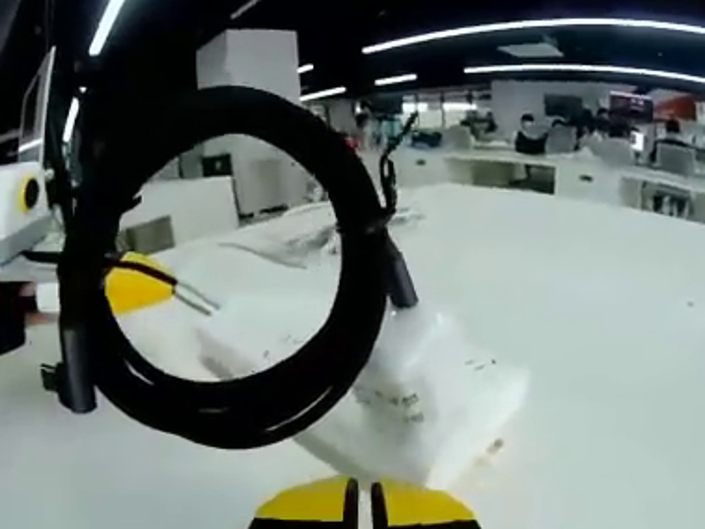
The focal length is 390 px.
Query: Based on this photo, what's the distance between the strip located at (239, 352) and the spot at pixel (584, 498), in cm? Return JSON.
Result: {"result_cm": 20.0}
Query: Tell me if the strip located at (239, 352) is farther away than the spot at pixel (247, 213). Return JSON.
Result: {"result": false}
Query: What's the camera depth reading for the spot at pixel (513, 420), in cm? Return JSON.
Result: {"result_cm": 18.6}
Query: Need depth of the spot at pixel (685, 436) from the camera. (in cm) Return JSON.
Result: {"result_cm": 14.3}
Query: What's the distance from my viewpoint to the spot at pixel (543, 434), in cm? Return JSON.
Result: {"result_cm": 17.1}
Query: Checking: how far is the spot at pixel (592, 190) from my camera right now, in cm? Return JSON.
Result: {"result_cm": 190.7}
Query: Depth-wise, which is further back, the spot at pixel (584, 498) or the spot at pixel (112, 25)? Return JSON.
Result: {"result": "spot at pixel (112, 25)"}
